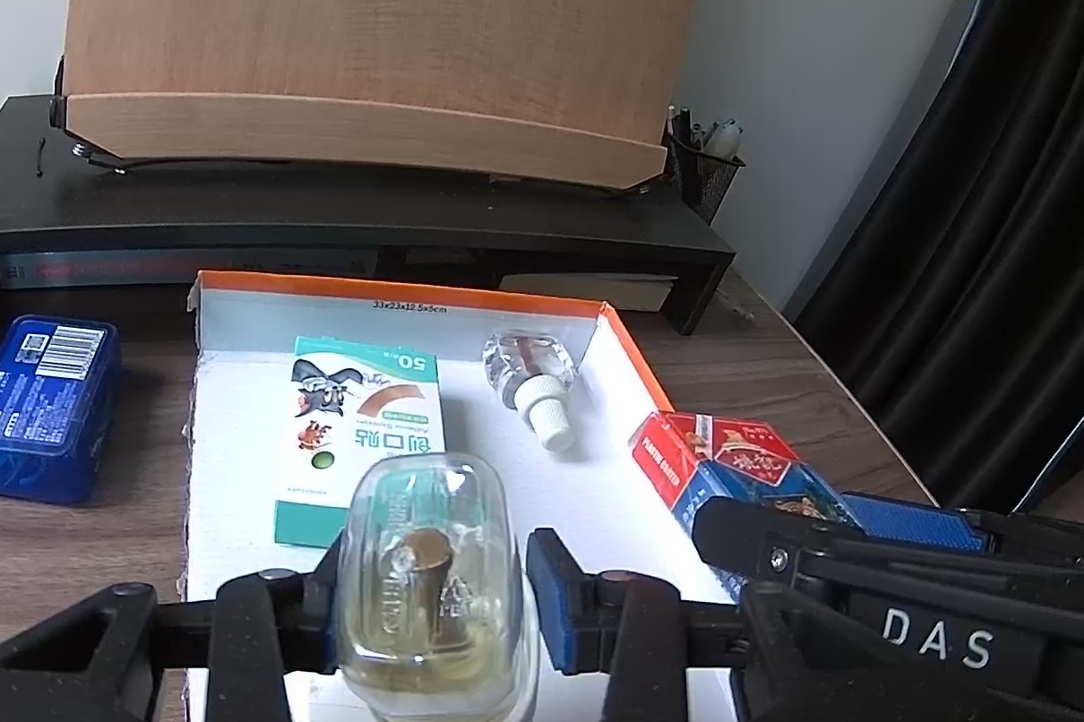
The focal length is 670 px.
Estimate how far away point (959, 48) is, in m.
0.56
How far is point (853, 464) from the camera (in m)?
0.42
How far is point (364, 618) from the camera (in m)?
0.12
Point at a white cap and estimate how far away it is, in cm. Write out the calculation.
Pixel: (539, 399)
Edges: (528, 380), (572, 442)
Apparent size = √((572 - 528)² + (442 - 380)²) = 76 px
True size ≈ 4.0 cm
Depth = focal length × true size / apparent size = 670 × 4.0 / 76 = 35.3 cm
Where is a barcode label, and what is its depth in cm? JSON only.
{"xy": [72, 351], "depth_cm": 27.5}
